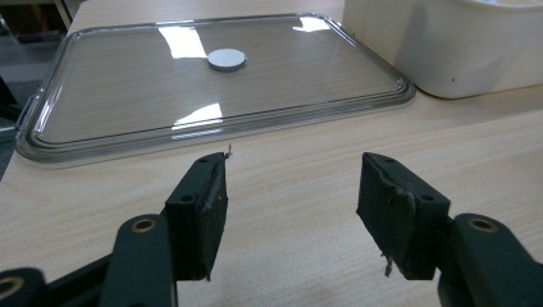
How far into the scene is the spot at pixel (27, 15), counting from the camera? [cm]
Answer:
151.0cm.
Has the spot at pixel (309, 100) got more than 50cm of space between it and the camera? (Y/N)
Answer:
N.
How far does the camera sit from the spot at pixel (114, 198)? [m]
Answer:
0.152m.
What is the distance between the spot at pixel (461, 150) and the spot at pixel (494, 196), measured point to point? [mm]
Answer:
41mm.
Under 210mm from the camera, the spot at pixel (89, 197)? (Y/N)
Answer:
Y.
